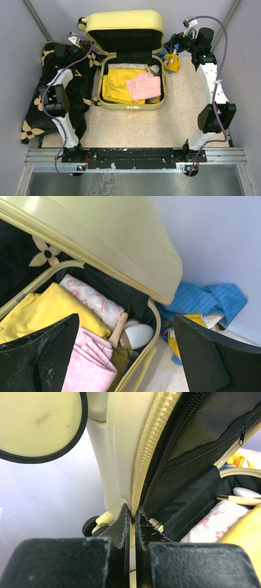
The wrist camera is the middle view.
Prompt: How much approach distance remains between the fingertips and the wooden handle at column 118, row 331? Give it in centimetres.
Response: 11.7cm

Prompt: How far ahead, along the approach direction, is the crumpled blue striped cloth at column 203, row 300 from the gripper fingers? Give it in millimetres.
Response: 164mm

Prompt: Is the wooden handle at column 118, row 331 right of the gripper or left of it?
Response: left

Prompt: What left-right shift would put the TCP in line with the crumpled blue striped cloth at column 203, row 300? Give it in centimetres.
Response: right 18.7cm

